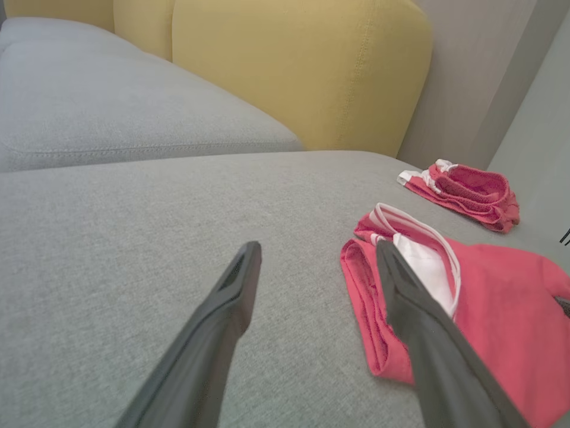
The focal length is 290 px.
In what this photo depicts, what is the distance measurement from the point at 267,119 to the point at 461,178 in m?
0.492

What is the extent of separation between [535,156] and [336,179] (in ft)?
2.762

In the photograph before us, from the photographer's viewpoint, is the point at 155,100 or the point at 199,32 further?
the point at 199,32

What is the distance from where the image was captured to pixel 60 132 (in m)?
0.450

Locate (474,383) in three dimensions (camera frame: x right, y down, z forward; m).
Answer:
(0.039, 0.035, 0.054)

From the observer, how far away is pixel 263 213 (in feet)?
0.873

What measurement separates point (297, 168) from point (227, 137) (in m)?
0.237

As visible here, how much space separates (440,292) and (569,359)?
103 millimetres

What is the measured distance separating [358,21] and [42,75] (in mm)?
682

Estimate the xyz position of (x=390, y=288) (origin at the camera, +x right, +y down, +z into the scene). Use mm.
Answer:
(32, 23, 84)

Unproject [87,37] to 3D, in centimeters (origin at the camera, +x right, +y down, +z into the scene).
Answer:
(-81.4, -73.2, 127.7)

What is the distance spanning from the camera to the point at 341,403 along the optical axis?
137mm

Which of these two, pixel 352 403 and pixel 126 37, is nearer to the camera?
pixel 352 403

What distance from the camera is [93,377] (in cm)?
12.9

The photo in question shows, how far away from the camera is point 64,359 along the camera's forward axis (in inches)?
5.23

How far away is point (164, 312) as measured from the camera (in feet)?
0.530

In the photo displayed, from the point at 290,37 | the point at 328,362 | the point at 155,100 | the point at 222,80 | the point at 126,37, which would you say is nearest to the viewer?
the point at 328,362

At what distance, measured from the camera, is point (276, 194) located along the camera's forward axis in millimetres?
308

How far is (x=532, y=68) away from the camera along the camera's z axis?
0.742 metres

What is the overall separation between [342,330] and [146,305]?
0.113 m

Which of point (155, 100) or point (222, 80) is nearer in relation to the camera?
point (155, 100)

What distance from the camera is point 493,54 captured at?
64.9 centimetres

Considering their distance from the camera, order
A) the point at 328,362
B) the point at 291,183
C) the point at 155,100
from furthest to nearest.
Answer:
the point at 155,100 → the point at 291,183 → the point at 328,362
